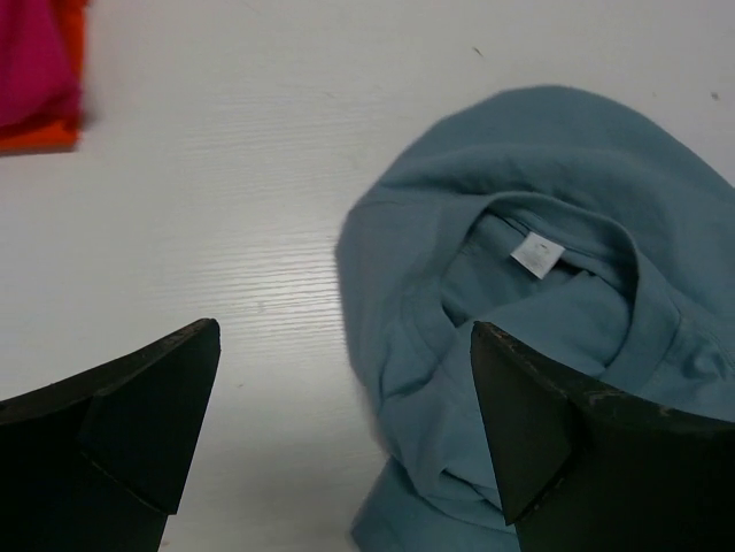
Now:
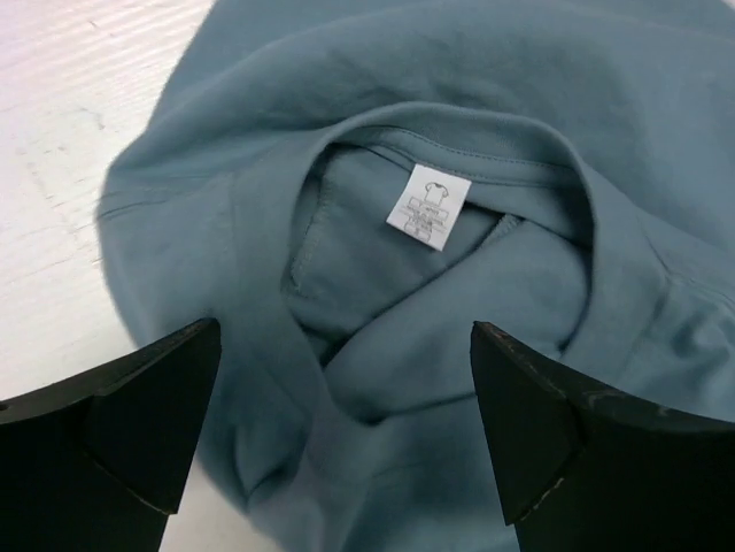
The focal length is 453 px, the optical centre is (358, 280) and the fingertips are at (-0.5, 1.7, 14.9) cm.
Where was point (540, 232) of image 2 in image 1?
[603, 284]
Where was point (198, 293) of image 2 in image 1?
[395, 268]
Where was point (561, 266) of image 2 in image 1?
[613, 306]
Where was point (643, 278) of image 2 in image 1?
[665, 316]
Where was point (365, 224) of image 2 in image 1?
[491, 260]
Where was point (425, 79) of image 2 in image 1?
[549, 184]
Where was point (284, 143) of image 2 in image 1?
[462, 199]
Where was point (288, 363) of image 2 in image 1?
[429, 326]
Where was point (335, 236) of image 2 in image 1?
[471, 263]
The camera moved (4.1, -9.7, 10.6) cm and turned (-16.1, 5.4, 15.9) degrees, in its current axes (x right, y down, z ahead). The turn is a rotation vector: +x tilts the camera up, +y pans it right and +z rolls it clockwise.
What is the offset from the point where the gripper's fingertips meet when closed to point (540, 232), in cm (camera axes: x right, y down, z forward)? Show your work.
In image 1: (603, 284)
Lens distortion: small
With the camera's turn undone = (603, 284) rotated by (16.1, -5.4, -15.9) degrees = (537, 94)
Disparity in y = 94 - 232 = -138 px
Pixels from centre = 94 - 280 = -186 px
Depth = (focal length * move down - pixels from centre * move ahead) / disparity = (453 * (-9.7) - (-186) * 10.6) / (-138) = (-4394.1 - (-1971.6)) / (-138) = -2422.5 / (-138) = 17.6 cm
Right of the camera = (x - centre x) * depth / focal length = (540 - 358) * 17.6 / 453 = 7.1 cm
Down from the camera = (y - centre y) * depth / focal length = (232 - 280) * 17.6 / 453 = -1.9 cm
Offset = (right, down, depth) - fingertips = (7.1, -1.9, 17.6) - (-0.5, 1.7, 14.9) = (7.6, -3.6, 2.7) cm
Between the fingers? no
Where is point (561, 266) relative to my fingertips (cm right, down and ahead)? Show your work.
In image 1: (613, 306)
Lens distortion: small
With the camera's turn undone = (613, 306) rotated by (16.1, -5.4, -15.9) degrees = (549, 114)
Disparity in y = 114 - 266 = -152 px
Pixels from centre = 114 - 280 = -166 px
Depth = (focal length * move down - pixels from centre * move ahead) / disparity = (453 * (-9.7) - (-166) * 10.6) / (-152) = (-4394.1 - (-1759.6)) / (-152) = -2634.5 / (-152) = 17.3 cm
Right of the camera = (x - centre x) * depth / focal length = (561 - 358) * 17.3 / 453 = 7.8 cm
Down from the camera = (y - centre y) * depth / focal length = (266 - 280) * 17.3 / 453 = -0.5 cm
Offset = (right, down, depth) - fingertips = (7.8, -0.5, 17.3) - (-0.5, 1.7, 14.9) = (8.3, -2.2, 2.4) cm
Between the fingers? no
